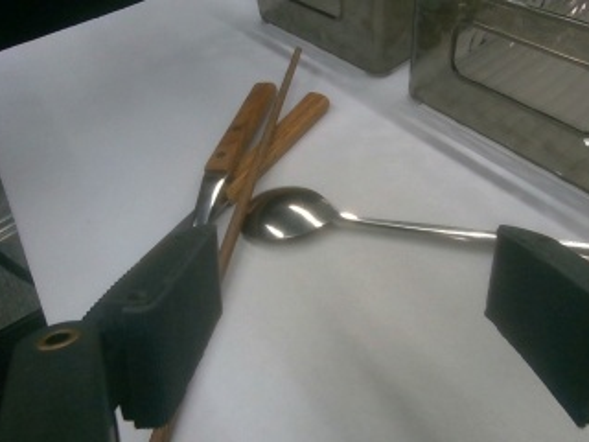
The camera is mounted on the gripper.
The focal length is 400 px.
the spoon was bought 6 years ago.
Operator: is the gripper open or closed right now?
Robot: the gripper is open.
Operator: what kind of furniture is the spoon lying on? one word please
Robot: table
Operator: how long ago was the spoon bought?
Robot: it was bought 6 years ago.
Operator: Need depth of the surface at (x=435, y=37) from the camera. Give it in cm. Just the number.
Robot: 21.2
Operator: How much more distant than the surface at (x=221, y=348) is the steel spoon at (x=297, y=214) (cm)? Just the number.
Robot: 3.4
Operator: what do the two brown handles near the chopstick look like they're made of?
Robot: they look like they're made of wood.
